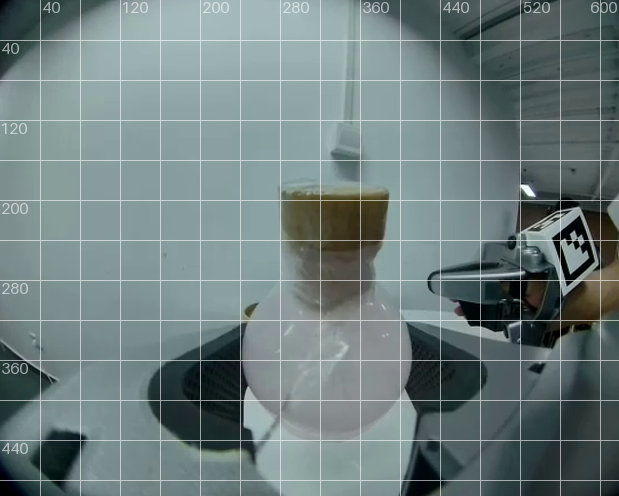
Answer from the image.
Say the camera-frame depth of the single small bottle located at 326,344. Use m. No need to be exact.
~0.05 meters
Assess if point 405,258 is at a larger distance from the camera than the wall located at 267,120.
yep
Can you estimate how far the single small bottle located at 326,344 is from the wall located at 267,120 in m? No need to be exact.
~0.54 meters
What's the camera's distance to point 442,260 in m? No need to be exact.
~0.70 meters
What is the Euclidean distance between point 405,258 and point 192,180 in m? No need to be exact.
~0.77 meters
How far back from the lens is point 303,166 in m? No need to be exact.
~0.47 meters
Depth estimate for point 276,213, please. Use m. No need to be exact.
~0.48 meters
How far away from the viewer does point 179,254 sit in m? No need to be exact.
~0.44 meters
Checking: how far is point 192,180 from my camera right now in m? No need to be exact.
~0.41 meters
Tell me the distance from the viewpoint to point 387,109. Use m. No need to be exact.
~0.48 meters
